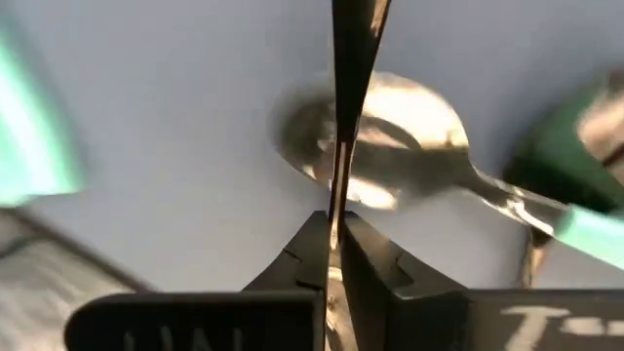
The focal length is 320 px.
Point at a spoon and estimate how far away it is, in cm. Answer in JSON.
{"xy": [410, 157], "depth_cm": 9.3}
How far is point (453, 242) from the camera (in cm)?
10.7
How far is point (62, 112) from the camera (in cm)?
12.4
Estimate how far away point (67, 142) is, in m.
0.128
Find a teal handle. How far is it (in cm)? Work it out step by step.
Position in the image: (588, 229)
Edge pixels: (587, 253), (603, 214)
Size in the image = sqrt((603 - 587)^2 + (253 - 214)^2) = 42 px
True size: about 1.1 cm
Distance from the camera = focal length * true size / size in the image = 320 * 1.1 / 42 = 8.4 cm
